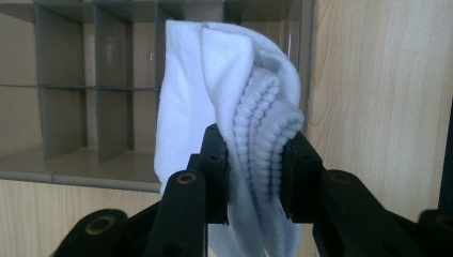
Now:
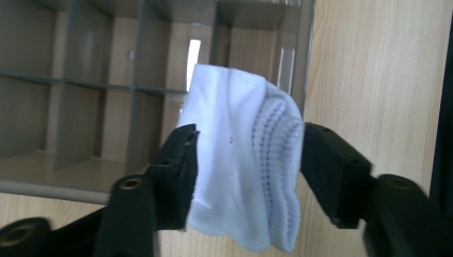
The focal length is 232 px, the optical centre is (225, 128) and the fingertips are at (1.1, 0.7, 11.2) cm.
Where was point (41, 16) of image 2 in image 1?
[70, 30]
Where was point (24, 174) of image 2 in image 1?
[76, 169]
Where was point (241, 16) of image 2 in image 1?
[249, 10]
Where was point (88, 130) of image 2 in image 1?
[120, 128]
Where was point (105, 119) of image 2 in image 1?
[133, 117]
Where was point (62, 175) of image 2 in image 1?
[105, 167]
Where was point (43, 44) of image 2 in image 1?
[75, 55]
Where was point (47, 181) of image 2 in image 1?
[94, 174]
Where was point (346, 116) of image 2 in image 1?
[357, 97]
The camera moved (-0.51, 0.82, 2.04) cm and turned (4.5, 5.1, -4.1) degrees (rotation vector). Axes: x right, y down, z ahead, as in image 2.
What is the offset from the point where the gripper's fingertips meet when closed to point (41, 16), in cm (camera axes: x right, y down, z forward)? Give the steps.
Same point in image 1: (70, 30)
Lens distortion: small
Without the rotation = (70, 30) rotated by (-4.5, -5.1, 4.1) degrees = (51, 34)
Shift in y = 34 − 16 = 18 px
Pixels from centre = 34 − 128 = -94 px
Depth = (focal length × move down − pixels from centre × move ahead) / shift = (232 × 0.82 − (-94) × 2.04) / 18 = (190.24 − (-191.76)) / 18 = 382 / 18 = 21.2 cm
Right of the camera ≈ -17.0 cm
Down from the camera ≈ -10.3 cm
Offset = (right, down, depth) − fingertips = (-17.0, -10.3, 21.2) − (1.1, 0.7, 11.2) = (-18.1, -11.0, 10.0) cm
Would the fingertips close on that exact spot? no
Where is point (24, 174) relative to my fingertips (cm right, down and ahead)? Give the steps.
Same point in image 1: (76, 169)
Lens distortion: small
Without the rotation = (76, 169) rotated by (-4.5, -5.1, 4.1) degrees = (39, 179)
Shift in x = 39 − 24 = 15 px
Pixels from centre = 39 − 225 = -186 px
Depth = (focal length × move right − pixels from centre × move ahead) / shift = (232 × (-0.51) − (-186) × 2.04) / 15 = (-118.32 − (-379.44)) / 15 = 261.12 / 15 = 17.4 cm
Right of the camera ≈ -15.3 cm
Down from the camera ≈ 3.5 cm
Offset = (right, down, depth) − fingertips = (-15.3, 3.5, 17.4) − (1.1, 0.7, 11.2) = (-16.4, 2.8, 6.2) cm
Would the fingertips close on that exact spot? no
